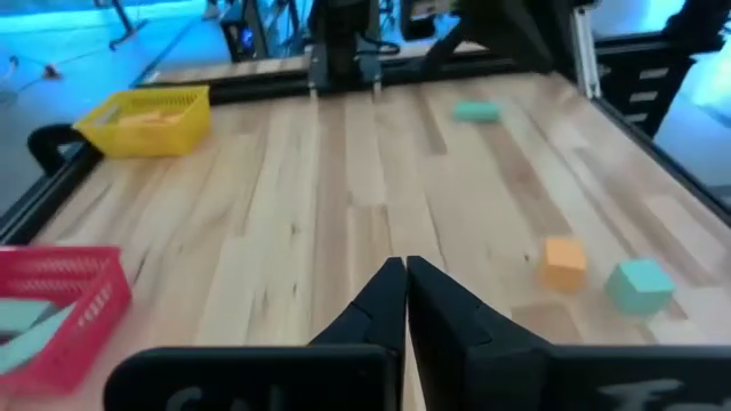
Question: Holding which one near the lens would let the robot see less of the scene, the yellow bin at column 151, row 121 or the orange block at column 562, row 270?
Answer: the yellow bin

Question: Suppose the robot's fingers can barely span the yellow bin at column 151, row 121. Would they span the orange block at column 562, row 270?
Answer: yes

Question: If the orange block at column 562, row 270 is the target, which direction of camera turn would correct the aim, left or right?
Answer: right

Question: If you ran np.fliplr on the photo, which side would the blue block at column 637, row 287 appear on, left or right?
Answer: left

